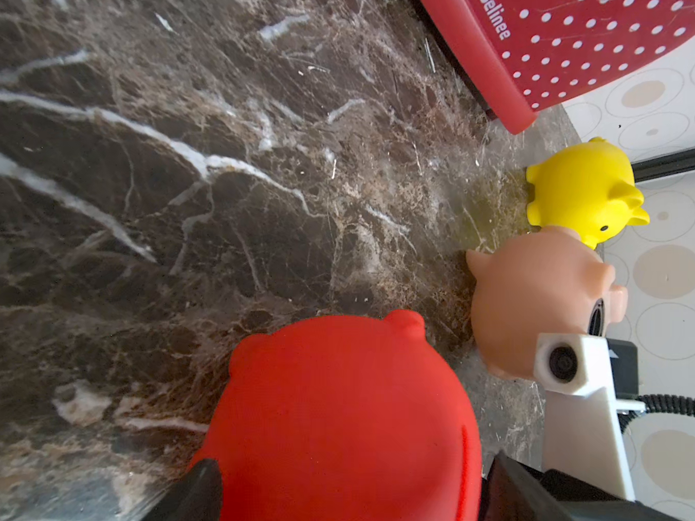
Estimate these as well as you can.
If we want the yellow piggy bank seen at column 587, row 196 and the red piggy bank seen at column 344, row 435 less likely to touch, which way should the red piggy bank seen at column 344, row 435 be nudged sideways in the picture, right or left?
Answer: left
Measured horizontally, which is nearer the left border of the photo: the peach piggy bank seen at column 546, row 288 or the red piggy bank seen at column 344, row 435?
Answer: the red piggy bank
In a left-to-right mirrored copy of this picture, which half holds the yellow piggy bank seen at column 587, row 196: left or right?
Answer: left
